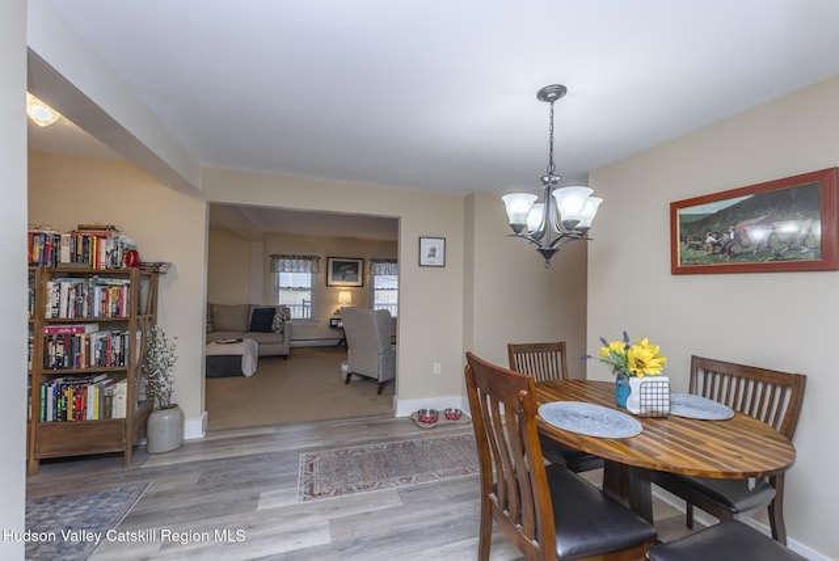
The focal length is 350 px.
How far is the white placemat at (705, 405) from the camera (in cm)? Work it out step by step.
Endpoints: (670, 403), (734, 414)
Real size ≈ 30.5 cm
Size in pixels = √((734 - 670)² + (414 - 403)²) = 65 px
Depth = focal length · real size / size in pixels = 350 · 30.5 / 65 = 164.2 cm
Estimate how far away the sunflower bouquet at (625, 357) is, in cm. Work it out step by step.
Endpoints: (599, 346), (665, 367)
Real size ≈ 31.4 cm
Size in pixels = √((665 - 599)² + (367 - 346)²) = 69 px
Depth = focal length · real size / size in pixels = 350 · 31.4 / 69 = 159.3 cm
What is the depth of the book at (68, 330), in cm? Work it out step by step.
Endpoints: (44, 330), (99, 328)
Real size ≈ 37.4 cm
Size in pixels = √((99 - 44)² + (330 - 328)²) = 55 px
Depth = focal length · real size / size in pixels = 350 · 37.4 / 55 = 238.0 cm
